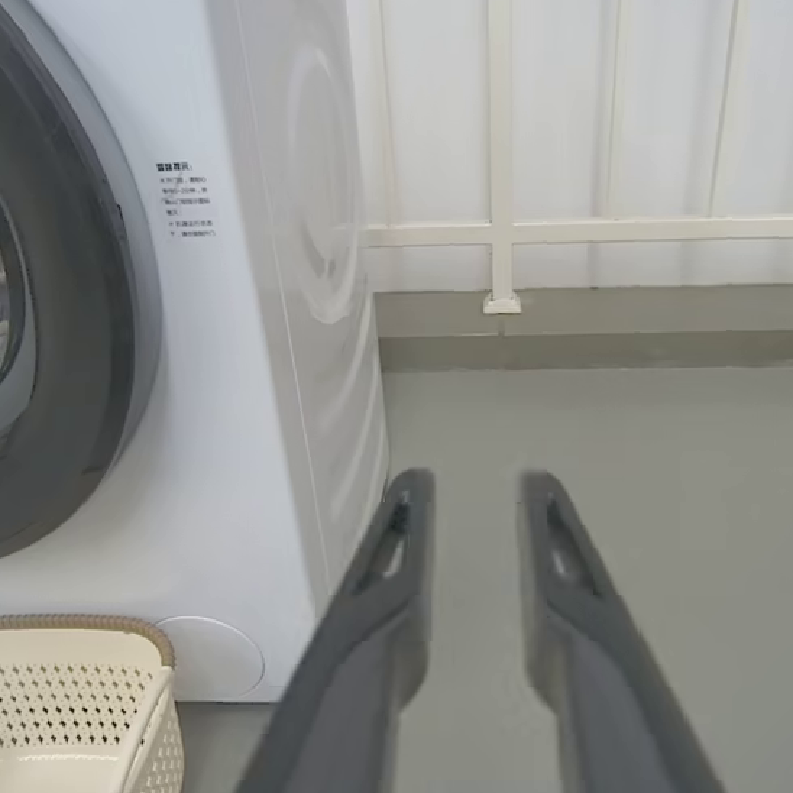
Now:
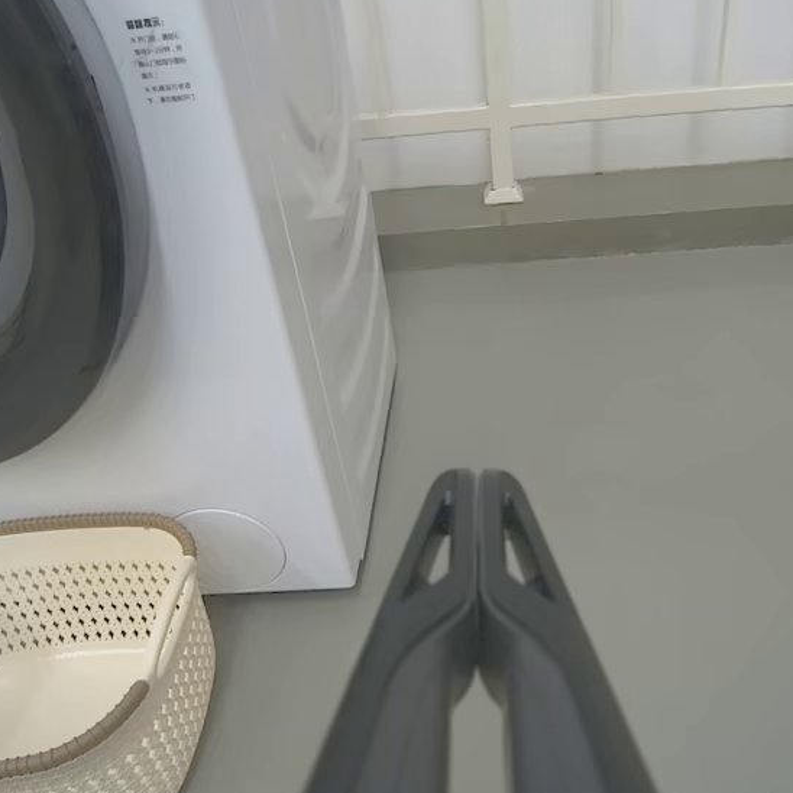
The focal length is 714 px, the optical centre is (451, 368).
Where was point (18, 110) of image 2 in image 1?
[49, 235]
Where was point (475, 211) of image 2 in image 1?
[474, 320]
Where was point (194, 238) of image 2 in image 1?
[202, 355]
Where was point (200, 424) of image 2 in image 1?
[190, 532]
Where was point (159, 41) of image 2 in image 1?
[186, 183]
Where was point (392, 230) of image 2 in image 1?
[393, 333]
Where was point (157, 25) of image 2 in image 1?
[185, 169]
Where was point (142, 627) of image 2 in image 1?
[111, 733]
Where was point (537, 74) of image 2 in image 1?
[538, 196]
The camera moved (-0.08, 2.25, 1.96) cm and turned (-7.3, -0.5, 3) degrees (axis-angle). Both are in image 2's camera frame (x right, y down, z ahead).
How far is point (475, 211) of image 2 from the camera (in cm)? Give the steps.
In image 1: (474, 320)
Lens distortion: small
Without the rotation = (474, 320) rotated by (7.3, 0.5, -3) degrees = (476, 226)
Shift in y = 226 − 211 = 15 px
Pixels from centre = 226 − 368 = -142 px
Depth = (focal length × move down − pixels from centre × move ahead) / shift = (714 × 2.25 − (-142) × 1.96) / 15 = (1606.5 − (-278.32)) / 15 = 1884.82 / 15 = 125.7 cm
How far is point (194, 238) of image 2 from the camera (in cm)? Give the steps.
In image 1: (202, 355)
Lens distortion: small
Without the rotation = (202, 355) rotated by (7.3, 0.5, -3) degrees = (204, 277)
Shift in y = 277 − 238 = 39 px
Pixels from centre = 277 − 368 = -91 px
Depth = (focal length × move down − pixels from centre × move ahead) / shift = (714 × 2.25 − (-91) × 1.96) / 39 = (1606.5 − (-178.36)) / 39 = 1784.86 / 39 = 45.8 cm
